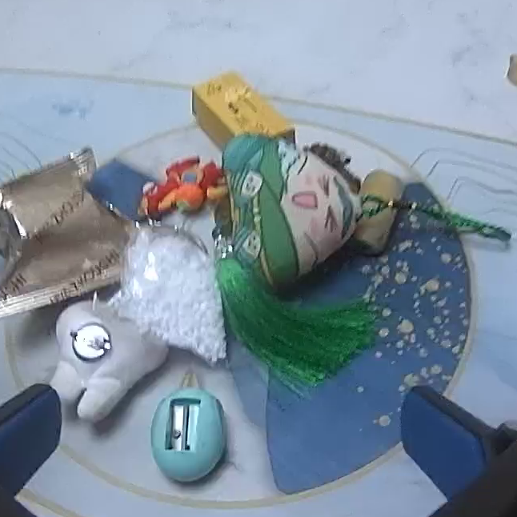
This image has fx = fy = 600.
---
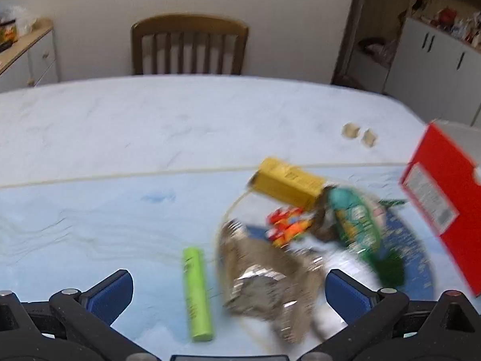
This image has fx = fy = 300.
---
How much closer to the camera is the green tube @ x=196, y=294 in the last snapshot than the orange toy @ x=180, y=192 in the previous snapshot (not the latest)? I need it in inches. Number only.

4.3

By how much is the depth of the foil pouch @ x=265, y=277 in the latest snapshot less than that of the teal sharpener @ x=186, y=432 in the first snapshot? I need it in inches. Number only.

1.4

